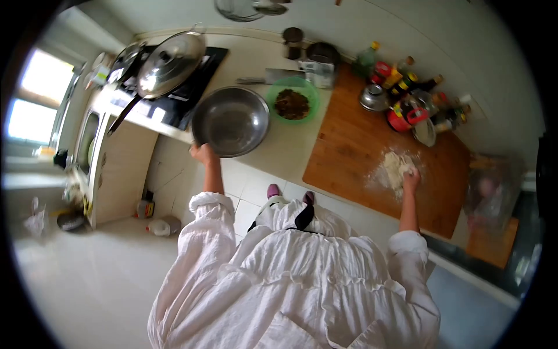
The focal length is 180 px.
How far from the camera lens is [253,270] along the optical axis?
19.7 cm

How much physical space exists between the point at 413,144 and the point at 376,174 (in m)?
0.27

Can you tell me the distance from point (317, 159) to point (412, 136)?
0.48 metres

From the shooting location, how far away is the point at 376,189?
2.071 feet

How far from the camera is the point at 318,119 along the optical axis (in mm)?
643

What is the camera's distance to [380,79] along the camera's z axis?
22.05 inches

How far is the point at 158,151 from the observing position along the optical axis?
4.723 ft

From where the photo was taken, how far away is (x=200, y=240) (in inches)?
12.15

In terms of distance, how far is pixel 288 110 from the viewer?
647 mm

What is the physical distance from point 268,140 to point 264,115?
0.10m

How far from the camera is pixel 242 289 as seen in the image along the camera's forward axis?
17.6 cm

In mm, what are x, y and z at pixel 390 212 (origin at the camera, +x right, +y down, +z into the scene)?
(479, 145, 637)

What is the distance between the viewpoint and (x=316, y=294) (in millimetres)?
171

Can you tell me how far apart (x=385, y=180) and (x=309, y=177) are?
32.0 centimetres

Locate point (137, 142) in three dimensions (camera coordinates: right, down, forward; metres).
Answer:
(-0.877, -0.222, 0.843)

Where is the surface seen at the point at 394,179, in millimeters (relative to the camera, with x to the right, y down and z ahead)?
(475, 7, 614)

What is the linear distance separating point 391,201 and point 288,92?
609 millimetres
